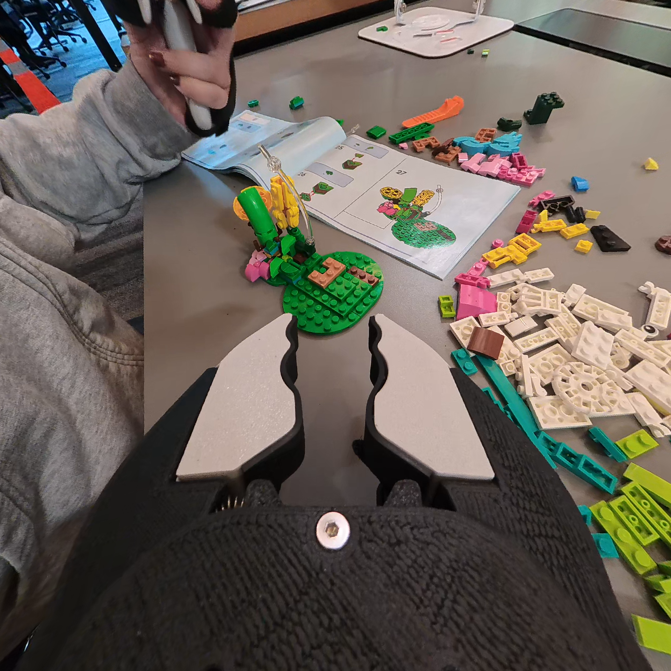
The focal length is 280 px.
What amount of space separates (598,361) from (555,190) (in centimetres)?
16.9

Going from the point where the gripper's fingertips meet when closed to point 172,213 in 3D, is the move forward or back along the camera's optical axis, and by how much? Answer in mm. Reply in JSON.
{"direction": "forward", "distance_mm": 149}

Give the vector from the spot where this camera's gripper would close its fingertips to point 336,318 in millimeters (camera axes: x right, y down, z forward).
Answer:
(1, -3, 48)

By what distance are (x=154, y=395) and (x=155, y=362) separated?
0.026 metres

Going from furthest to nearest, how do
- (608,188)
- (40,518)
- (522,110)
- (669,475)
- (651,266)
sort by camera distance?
(522,110) > (608,188) > (651,266) > (40,518) > (669,475)

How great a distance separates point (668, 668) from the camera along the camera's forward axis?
0.100 metres

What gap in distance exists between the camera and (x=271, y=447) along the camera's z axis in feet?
0.223

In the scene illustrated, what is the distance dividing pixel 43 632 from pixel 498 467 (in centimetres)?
8.5

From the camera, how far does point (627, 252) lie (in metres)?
0.194

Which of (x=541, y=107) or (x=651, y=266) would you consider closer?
(x=651, y=266)

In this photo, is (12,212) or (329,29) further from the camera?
(329,29)

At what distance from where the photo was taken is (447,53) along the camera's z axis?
16.22 inches

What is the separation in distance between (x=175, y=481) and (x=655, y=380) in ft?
0.702

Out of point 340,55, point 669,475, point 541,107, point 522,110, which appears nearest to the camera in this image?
point 669,475

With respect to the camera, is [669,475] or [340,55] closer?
[669,475]

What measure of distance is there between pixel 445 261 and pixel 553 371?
0.100m

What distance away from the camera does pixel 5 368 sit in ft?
0.522

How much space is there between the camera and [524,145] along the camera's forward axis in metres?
0.275

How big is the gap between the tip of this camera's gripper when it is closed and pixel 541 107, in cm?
32.6

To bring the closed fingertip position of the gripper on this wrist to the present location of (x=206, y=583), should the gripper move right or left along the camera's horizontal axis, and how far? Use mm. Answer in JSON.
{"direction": "left", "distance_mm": 20}

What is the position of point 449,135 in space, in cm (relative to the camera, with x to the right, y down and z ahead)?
(12.2, -21.4, 30.2)

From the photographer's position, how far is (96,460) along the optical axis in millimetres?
195

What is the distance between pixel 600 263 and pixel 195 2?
33.7cm

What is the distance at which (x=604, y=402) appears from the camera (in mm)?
139

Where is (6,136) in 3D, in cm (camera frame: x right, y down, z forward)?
(-31.4, -19.0, 26.8)

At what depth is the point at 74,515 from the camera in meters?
0.181

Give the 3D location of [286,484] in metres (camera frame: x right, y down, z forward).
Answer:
(-0.026, 0.078, 0.147)
